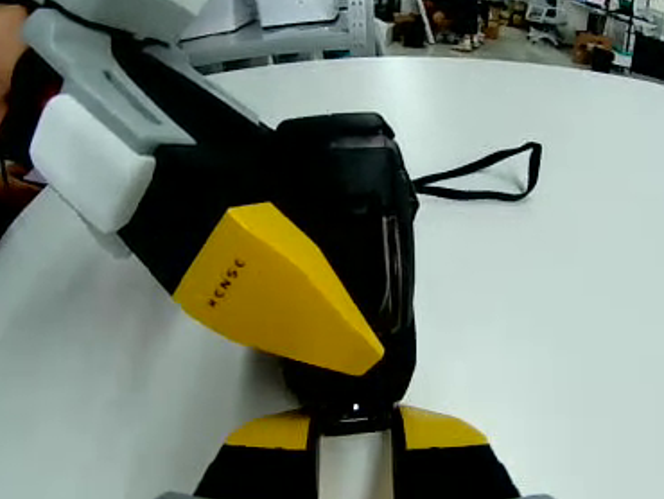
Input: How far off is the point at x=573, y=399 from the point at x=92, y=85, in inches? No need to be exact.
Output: Around 7 inches.
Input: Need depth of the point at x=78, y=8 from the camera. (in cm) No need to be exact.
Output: I'd estimate 7 centimeters.
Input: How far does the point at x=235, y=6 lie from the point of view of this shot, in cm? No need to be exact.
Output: The camera is 108 centimeters from the point at x=235, y=6.
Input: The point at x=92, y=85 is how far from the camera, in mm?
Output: 70 millimeters or so.
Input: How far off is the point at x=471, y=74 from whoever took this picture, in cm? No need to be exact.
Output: Depth: 43 centimeters.
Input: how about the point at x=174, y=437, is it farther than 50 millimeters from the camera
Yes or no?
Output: Yes.
